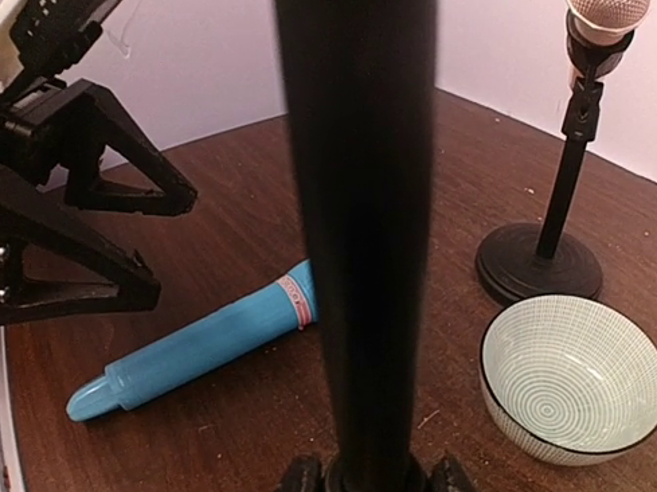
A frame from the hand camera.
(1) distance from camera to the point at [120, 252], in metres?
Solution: Depth: 0.157 metres.
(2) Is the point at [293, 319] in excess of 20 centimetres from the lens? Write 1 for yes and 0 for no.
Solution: 1
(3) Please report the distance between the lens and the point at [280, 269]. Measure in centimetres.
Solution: It's about 37.7 centimetres away.
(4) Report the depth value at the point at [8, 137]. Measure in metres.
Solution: Somewhere near 0.149 metres.
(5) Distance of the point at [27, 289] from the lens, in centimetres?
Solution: Close to 15.5 centimetres.
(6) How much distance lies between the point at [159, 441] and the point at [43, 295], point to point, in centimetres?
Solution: About 13.6 centimetres apart.
